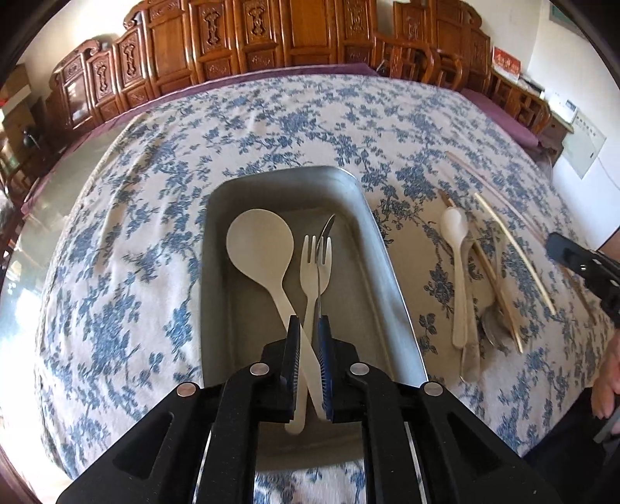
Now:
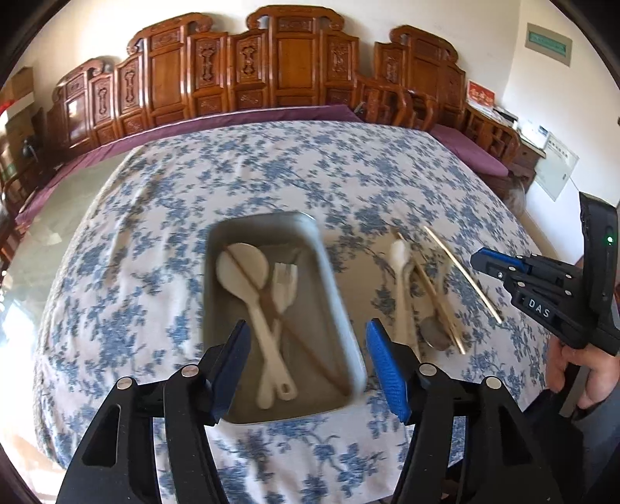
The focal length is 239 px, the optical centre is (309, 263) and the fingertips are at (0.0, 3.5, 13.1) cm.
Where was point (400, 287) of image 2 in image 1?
[459, 268]
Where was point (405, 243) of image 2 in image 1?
[460, 211]
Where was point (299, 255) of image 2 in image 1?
[332, 224]
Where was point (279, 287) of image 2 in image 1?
[310, 267]
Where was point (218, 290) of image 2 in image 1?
[228, 274]
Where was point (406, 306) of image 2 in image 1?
[466, 293]
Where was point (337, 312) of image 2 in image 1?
[388, 300]
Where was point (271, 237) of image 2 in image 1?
[296, 201]
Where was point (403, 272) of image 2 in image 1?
[462, 248]
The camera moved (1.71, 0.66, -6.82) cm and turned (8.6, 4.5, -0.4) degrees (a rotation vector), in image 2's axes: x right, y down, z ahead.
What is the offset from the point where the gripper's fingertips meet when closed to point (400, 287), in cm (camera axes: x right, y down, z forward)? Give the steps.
In image 1: (459, 268)
Lens distortion: too large to triangulate
Estimated depth ≈ 26.6 cm
Right of the camera ≈ 10.7 cm
Down from the camera ≈ 2.8 cm
Offset = (right, down, depth) - fingertips = (10.7, 2.8, 26.6) - (0.0, 3.5, 13.1) = (10.7, -0.7, 13.5) cm
Between the fingers? no
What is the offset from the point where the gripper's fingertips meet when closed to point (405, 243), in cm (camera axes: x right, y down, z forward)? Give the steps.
In image 1: (460, 211)
Lens distortion: too large to triangulate
Estimated depth ≈ 29.9 cm
Right of the camera ≈ 12.8 cm
Down from the camera ≈ -2.7 cm
Offset = (right, down, depth) - fingertips = (12.8, -2.7, 29.9) - (0.0, 3.5, 13.1) = (12.8, -6.2, 16.8) cm
Between the fingers? no
